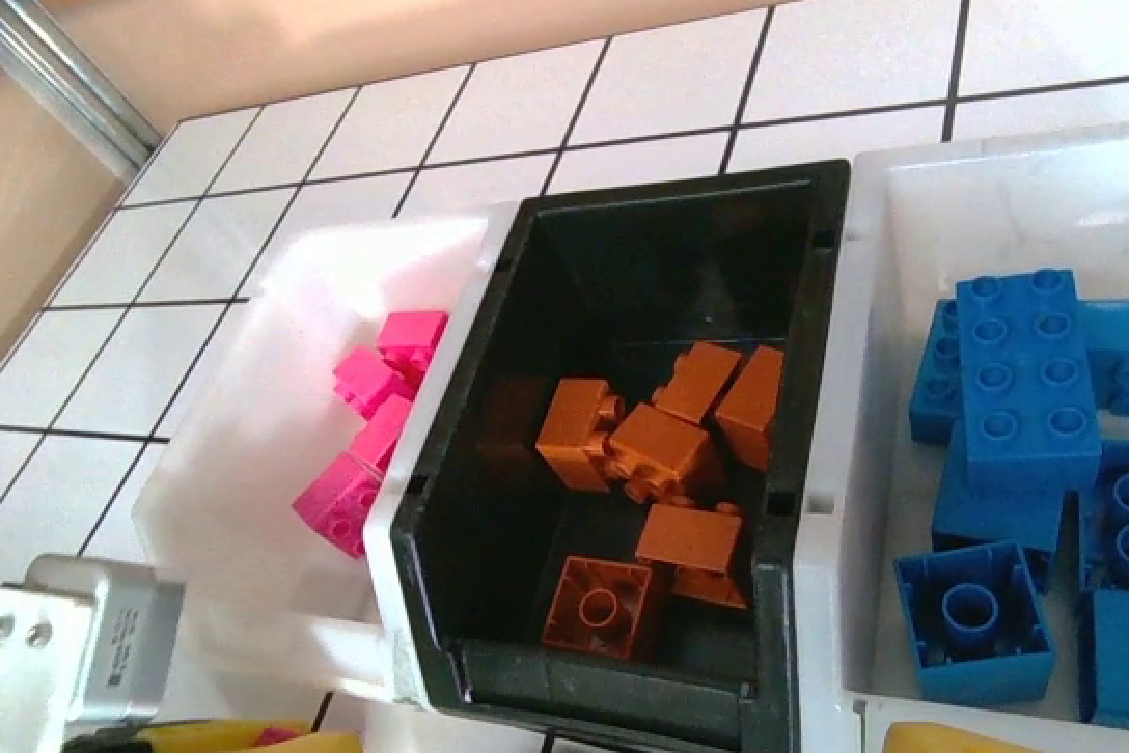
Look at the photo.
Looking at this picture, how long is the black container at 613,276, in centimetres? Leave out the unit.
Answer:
18.1
